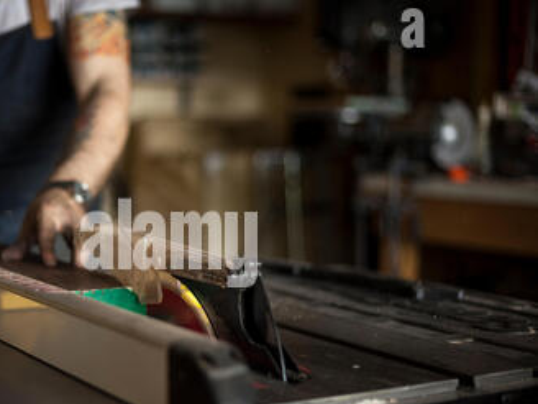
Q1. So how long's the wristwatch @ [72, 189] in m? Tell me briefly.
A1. It comes to about 0.07 metres.

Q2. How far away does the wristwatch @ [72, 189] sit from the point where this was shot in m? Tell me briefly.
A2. 1.96 metres from the camera.

